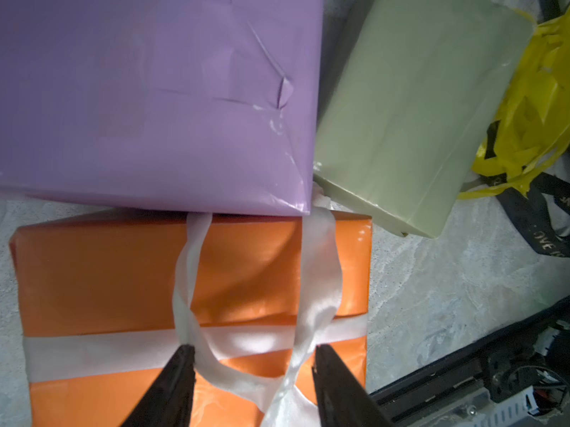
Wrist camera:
Q: Estimate how much forward motion is left before the fingertips draw level with the big purple box at (x=100, y=91). Measure in centimetres. Reply in plain English.
A: Approximately 3.3 centimetres.
Q: Specify the displacement of the fingertips to the olive-green box at (x=398, y=110), resolved along the gripper's left-right, up-down and forward-back axes. Measure in centimetres. Reply in plain English.
A: 11.3 centimetres to the right, 7.4 centimetres up and 14.0 centimetres forward from the fingertips.
Q: What lateral and vertical jog brings the TCP onto the line toward the orange box at (x=100, y=273) in centimetres? Reply in plain English.
A: Correction is 7.5 centimetres to the left and 1.2 centimetres up.
Q: Does the big purple box at (x=100, y=91) appear on the left or right relative to the tool tip? Reply in plain English.
A: left
Q: Left/right offset of the white ribbon at (x=320, y=296) with respect to the end effector in centimetres? Reply in plain English.
A: My estimate is 3.4 centimetres to the right.
Q: Robot, how far forward along the gripper's pointing direction is the white ribbon at (x=320, y=296) from your fingertips in centimetres? Reply in plain English.
A: That'd be 3.0 centimetres.
Q: How far must I push the gripper forward so the fingertips line up with the orange box at (x=100, y=273) in centimetres? Reply in plain English.
A: Looks like 3.2 centimetres.
